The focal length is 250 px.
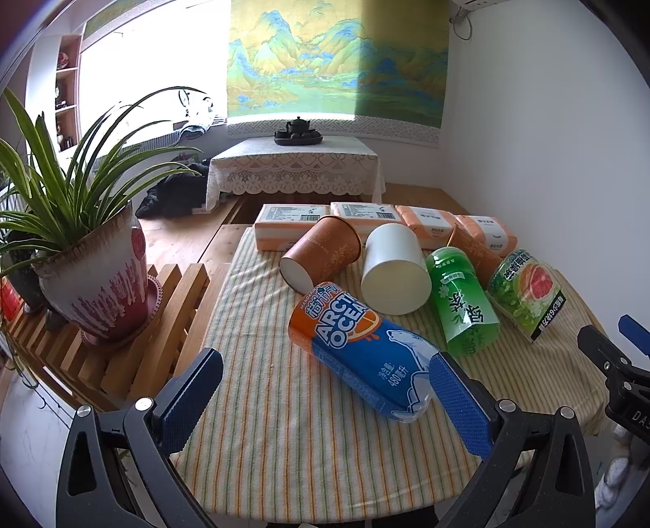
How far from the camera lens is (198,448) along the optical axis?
14.7 cm

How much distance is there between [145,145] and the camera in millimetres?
1329

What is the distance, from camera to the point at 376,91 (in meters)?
1.282

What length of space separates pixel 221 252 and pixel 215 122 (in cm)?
116.6

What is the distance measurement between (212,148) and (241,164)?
31.14 inches

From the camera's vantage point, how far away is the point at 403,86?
1246 mm

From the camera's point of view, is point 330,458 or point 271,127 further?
point 271,127

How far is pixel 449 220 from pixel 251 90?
5.133ft

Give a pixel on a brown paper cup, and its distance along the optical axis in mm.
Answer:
[321,254], 275 mm

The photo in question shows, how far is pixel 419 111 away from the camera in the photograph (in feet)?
4.442

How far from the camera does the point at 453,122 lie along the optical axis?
1366 millimetres

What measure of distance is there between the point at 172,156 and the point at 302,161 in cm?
120.2

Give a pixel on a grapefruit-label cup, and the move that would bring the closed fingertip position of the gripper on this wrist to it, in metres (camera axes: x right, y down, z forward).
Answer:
(527, 292), offset (0.235, -0.017, 0.091)

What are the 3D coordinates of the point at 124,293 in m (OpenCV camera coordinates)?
(-0.222, 0.018, 0.208)

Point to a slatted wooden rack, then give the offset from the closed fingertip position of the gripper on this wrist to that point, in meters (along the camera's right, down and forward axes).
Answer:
(133,349), offset (-0.241, 0.056, 0.104)

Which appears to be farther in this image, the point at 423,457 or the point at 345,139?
the point at 345,139

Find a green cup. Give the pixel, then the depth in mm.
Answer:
(462, 305), 216 mm

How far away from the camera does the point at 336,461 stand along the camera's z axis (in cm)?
15.2

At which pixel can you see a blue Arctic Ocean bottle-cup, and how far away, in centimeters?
(365, 353), 16.9 centimeters

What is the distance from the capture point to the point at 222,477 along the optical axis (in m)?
0.132

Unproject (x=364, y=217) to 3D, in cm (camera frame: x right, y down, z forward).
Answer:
(5.8, -8.9, 36.9)

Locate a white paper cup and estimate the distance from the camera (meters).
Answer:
[394, 270], 0.243 meters

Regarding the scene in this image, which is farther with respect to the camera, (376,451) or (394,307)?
(394,307)
